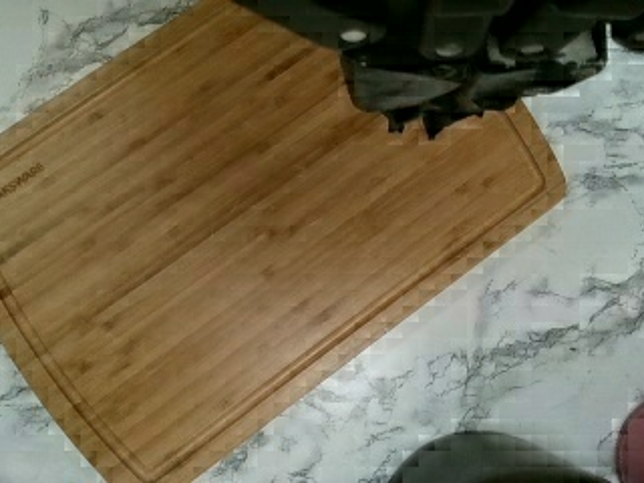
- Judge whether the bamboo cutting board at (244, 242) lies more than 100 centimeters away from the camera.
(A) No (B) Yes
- A
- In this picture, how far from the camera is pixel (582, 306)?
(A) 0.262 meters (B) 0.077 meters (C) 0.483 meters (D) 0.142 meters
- C
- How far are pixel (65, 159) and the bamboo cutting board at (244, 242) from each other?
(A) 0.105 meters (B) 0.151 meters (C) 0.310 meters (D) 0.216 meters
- B
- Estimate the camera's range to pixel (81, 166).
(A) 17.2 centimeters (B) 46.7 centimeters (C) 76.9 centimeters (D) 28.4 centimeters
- B
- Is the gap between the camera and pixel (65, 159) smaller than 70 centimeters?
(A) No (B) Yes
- B
